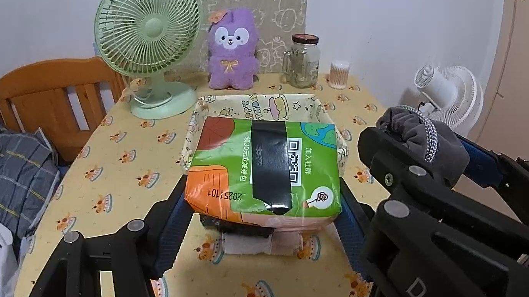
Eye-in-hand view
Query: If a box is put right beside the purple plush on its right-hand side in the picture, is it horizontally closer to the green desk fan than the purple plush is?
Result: No.
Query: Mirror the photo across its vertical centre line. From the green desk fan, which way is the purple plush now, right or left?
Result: Left.
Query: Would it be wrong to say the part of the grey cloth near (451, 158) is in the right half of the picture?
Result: No.
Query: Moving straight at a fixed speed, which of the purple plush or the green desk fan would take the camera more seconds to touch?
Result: The purple plush.
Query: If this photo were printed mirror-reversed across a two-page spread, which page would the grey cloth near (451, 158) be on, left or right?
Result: Left.
